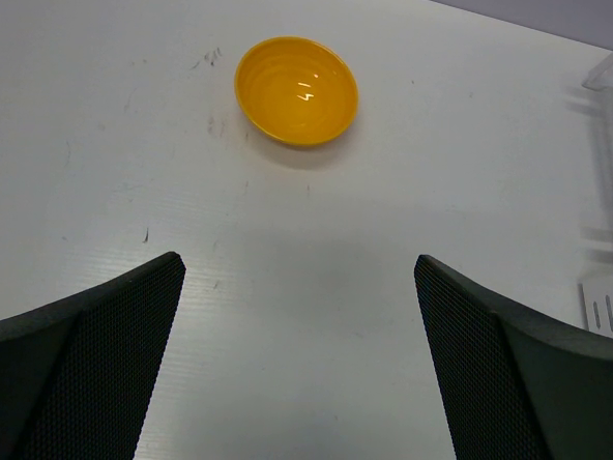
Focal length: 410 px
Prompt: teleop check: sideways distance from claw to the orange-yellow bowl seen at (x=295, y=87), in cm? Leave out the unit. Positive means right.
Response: -1.7

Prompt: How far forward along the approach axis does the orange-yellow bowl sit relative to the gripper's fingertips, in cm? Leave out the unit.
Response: 30.5

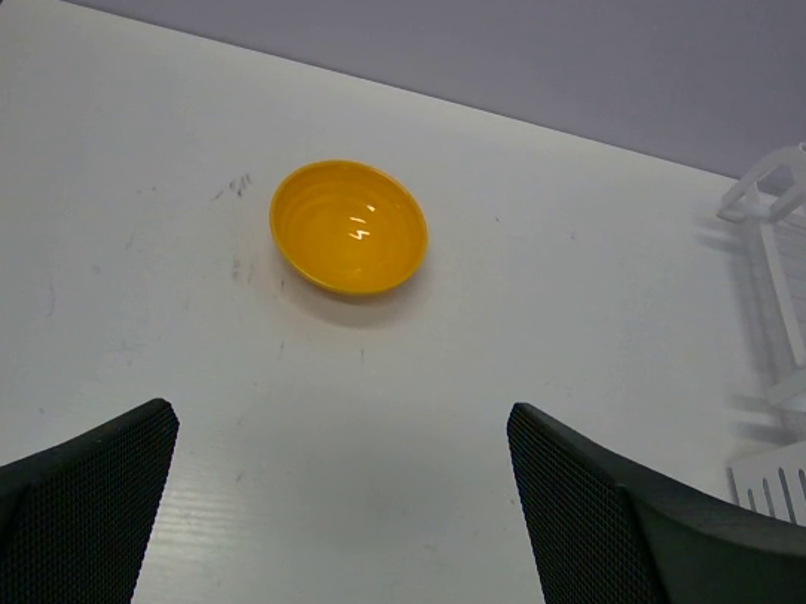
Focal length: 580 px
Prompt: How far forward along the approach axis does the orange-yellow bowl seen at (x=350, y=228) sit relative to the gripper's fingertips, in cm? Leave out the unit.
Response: 30.8

